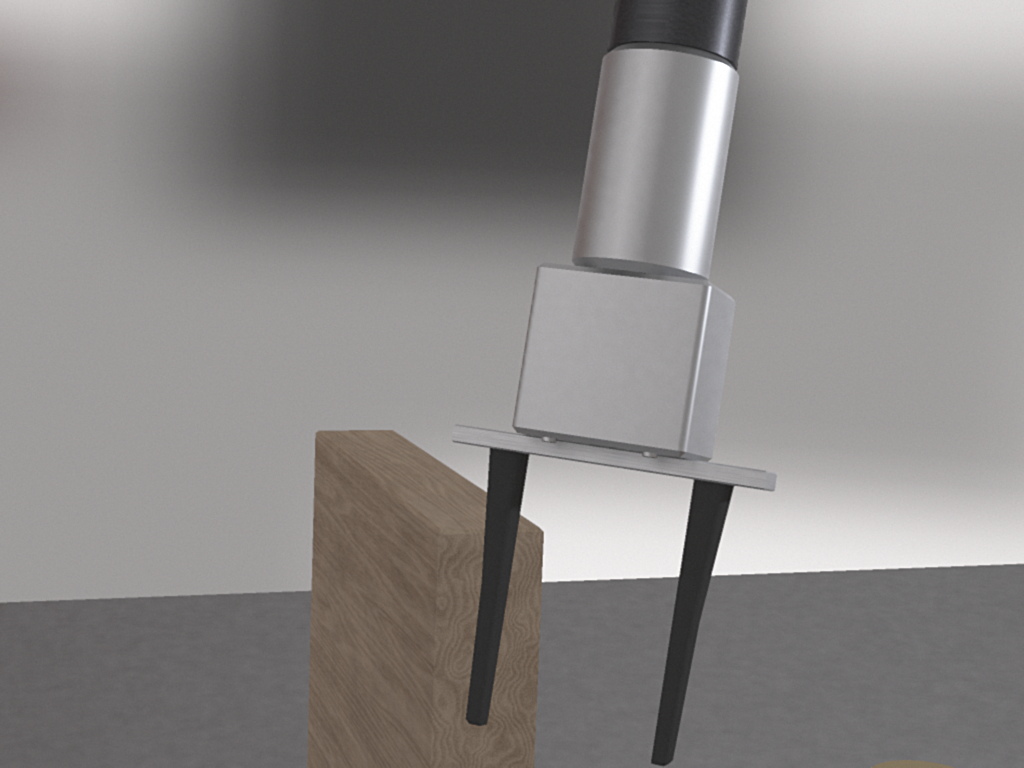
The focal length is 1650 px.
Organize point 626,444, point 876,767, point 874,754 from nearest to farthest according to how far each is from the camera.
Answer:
point 626,444
point 876,767
point 874,754

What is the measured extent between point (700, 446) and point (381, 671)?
4.500 feet

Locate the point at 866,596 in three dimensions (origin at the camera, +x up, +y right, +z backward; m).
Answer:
(-0.695, 1.159, -5.404)

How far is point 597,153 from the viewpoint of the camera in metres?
0.534

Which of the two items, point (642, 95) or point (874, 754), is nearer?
point (642, 95)

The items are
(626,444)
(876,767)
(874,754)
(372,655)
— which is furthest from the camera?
(874,754)

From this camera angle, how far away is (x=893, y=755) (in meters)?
3.879

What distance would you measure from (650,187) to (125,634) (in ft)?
14.196

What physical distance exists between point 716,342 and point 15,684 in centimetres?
392.4

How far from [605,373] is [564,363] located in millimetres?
14

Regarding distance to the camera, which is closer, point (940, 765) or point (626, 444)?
point (626, 444)

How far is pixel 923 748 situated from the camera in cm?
393.7

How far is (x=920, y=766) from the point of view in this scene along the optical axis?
893mm

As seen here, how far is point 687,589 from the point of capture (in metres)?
0.521

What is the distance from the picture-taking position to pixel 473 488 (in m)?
1.846

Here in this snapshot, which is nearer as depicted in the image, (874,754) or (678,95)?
(678,95)

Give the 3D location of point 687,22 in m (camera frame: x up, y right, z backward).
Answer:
(0.115, 0.056, -0.526)

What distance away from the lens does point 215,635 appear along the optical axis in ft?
15.270

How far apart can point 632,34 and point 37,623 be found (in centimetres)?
447.0

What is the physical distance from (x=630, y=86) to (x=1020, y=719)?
156.68 inches

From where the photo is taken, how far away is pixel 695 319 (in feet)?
1.689

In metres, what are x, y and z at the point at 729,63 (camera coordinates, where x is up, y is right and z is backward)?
(0.104, 0.071, -0.538)

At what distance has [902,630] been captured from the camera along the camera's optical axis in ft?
16.399
